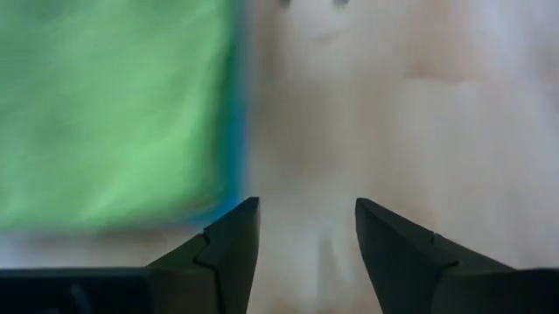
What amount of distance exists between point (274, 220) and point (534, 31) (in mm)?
242

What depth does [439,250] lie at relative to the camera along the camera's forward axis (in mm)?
64

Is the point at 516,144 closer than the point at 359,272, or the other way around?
the point at 359,272

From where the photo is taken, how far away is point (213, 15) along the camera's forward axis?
180mm

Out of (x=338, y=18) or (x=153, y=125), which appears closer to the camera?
(x=153, y=125)

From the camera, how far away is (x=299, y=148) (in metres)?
0.168

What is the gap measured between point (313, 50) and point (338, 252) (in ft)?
0.447

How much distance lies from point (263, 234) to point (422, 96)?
135mm

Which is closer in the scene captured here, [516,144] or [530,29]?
[516,144]

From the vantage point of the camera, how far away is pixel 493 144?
0.561 feet

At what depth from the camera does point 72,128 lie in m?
0.155

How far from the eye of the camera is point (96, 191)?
0.145 meters

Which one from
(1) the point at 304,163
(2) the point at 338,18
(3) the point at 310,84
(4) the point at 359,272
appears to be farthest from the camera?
(2) the point at 338,18

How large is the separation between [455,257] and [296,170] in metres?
0.106

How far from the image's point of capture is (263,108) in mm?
179

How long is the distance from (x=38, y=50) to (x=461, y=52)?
27.4 cm

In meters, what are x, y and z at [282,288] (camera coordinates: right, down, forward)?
(0.001, 0.064, 0.136)

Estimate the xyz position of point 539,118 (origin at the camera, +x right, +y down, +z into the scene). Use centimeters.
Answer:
(16.8, -2.5, 17.9)

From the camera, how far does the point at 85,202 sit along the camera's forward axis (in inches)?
5.62

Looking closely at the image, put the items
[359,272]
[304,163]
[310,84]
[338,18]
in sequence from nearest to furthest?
[359,272], [304,163], [310,84], [338,18]

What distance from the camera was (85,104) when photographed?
15.9 centimetres

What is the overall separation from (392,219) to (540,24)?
24.3 cm

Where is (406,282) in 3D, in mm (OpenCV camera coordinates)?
(32, 32, 70)
